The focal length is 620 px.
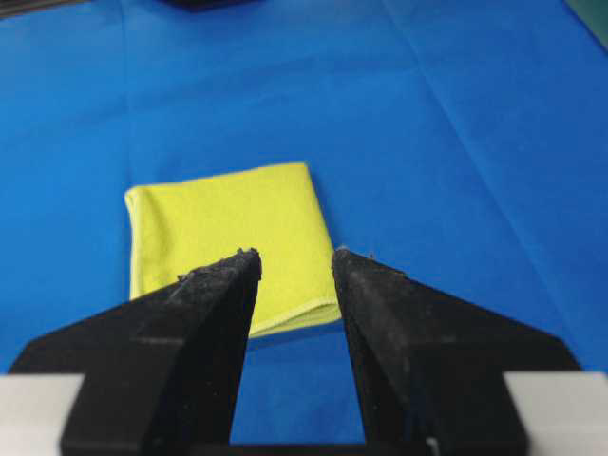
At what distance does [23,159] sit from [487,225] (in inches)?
15.89

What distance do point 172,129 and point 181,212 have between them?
0.423 ft

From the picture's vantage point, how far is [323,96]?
0.566 metres

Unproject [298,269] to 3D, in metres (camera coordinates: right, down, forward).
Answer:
(-0.001, 0.022, 0.418)

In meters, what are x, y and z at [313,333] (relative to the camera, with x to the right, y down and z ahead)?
(0.009, 0.062, 0.397)

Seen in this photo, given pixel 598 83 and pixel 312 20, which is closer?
pixel 598 83

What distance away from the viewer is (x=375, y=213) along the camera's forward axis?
461 mm

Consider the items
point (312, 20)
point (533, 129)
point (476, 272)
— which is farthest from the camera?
point (312, 20)

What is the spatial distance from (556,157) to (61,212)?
39.6 cm

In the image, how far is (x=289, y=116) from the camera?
55.2cm

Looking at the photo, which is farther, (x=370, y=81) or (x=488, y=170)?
(x=370, y=81)

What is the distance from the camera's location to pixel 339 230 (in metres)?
0.453

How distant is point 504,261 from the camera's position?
41.8 cm

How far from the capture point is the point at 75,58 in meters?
0.661

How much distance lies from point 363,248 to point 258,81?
0.237 m

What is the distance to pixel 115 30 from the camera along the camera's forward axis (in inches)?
27.20

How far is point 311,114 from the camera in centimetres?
55.1

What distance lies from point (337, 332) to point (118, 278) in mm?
166

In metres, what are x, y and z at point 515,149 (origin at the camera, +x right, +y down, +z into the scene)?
(0.171, -0.069, 0.491)

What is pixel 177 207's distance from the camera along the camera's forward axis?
0.462m

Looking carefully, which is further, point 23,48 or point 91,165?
point 23,48

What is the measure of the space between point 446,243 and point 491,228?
0.115 feet

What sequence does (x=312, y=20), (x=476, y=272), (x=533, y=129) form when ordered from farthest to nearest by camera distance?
(x=312, y=20) → (x=533, y=129) → (x=476, y=272)
